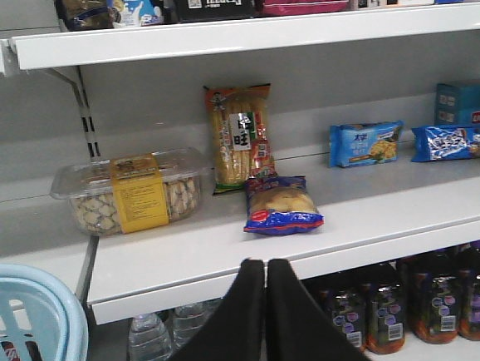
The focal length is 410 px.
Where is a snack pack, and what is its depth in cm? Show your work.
Pixel: (281, 208)
Edges: (247, 205), (314, 205)
Size in pixels = 314 - 247 = 67 px
Actual size: about 10.9 cm
Depth = focal length * actual size / size in pixels = 410 * 10.9 / 67 = 66.7 cm
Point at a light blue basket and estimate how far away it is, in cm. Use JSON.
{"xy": [43, 322], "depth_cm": 27.1}
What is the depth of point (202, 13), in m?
0.449
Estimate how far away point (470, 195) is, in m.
0.684
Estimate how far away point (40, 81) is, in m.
0.724
